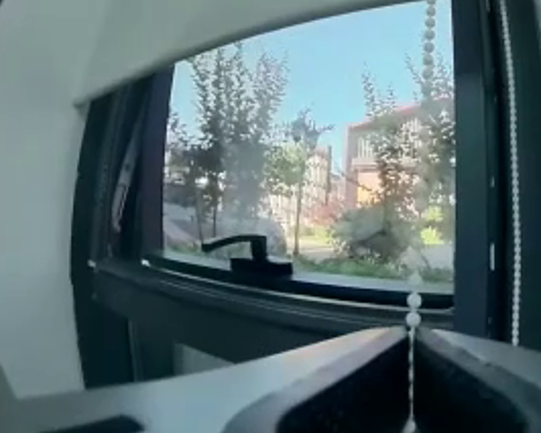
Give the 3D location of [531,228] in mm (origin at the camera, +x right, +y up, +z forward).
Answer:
(182, -14, 166)

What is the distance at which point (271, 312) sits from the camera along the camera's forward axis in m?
0.358

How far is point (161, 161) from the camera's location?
68.7 centimetres

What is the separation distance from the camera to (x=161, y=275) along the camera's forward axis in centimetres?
50.4

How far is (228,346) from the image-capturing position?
0.412m

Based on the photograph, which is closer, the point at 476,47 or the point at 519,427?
the point at 519,427

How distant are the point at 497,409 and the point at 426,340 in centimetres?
3.4

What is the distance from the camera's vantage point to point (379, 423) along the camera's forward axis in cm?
8.7

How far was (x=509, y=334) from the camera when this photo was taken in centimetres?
20.0

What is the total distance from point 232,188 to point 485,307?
45.8 centimetres

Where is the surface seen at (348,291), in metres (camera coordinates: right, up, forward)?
(0.096, -0.099, 0.394)

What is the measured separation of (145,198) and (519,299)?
68.6 cm

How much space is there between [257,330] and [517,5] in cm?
44.0

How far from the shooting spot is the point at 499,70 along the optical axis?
210mm

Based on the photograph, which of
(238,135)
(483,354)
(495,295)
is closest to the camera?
(483,354)

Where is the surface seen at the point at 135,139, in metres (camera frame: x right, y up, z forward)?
(-0.291, 0.153, 0.681)

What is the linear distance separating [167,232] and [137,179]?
0.414ft

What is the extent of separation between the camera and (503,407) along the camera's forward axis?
0.052 meters

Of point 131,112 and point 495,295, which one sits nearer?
point 495,295

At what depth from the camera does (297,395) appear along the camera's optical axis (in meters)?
0.071

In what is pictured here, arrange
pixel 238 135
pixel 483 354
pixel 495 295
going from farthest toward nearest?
pixel 238 135 → pixel 495 295 → pixel 483 354

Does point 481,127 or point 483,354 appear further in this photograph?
point 481,127

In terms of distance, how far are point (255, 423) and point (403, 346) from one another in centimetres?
5.5
